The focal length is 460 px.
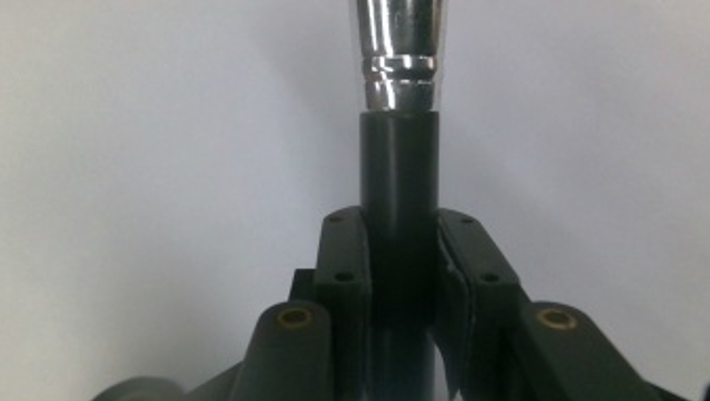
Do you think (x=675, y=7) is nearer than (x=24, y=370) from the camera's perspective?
No

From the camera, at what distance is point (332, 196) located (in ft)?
0.519

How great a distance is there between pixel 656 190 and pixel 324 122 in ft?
0.378

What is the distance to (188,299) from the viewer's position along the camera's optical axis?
14.9 cm

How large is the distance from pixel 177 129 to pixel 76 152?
3.9cm

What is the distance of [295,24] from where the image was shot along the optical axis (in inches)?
7.37

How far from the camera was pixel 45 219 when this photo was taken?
16.3 centimetres

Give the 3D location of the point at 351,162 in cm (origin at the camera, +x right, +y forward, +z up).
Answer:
(-0.1, 16.2, 1.3)

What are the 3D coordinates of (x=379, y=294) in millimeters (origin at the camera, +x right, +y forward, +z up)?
(5, 88, -18)

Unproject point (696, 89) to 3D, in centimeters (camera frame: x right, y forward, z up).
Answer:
(12.1, 16.2, 3.9)

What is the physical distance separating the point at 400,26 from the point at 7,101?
0.602 ft

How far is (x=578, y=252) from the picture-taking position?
5.68 inches

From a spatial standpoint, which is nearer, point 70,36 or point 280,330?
point 280,330

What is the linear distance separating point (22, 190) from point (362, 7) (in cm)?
15.7

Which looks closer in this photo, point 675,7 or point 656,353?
point 656,353

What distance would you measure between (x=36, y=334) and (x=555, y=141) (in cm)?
18.7

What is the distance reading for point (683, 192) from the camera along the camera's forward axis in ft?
0.488

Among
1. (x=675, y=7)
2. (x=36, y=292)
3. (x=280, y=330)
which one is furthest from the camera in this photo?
(x=675, y=7)

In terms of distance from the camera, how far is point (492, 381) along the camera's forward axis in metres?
0.074

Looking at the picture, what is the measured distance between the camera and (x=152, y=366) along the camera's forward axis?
0.141 m

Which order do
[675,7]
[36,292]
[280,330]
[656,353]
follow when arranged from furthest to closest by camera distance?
[675,7] → [36,292] → [656,353] → [280,330]

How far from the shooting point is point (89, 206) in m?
0.164

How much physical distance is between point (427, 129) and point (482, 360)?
4.0 cm
